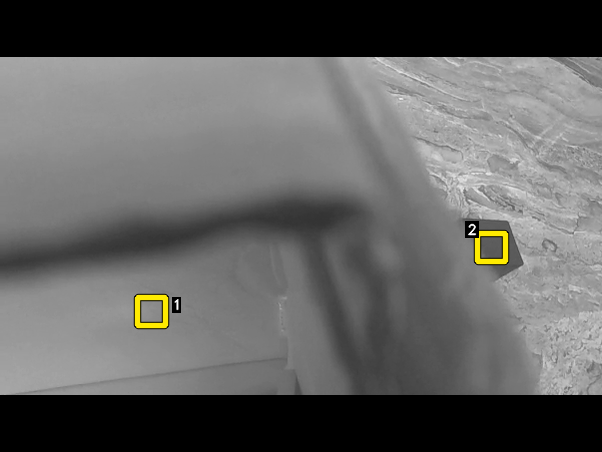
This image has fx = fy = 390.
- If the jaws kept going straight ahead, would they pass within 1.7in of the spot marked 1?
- no
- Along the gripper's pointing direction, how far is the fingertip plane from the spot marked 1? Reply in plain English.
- That'd be 1.7in.
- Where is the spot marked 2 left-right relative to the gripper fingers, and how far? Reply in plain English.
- It comes to 4.1in to the right.
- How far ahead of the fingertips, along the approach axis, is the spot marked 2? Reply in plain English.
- Something like 5.7in.
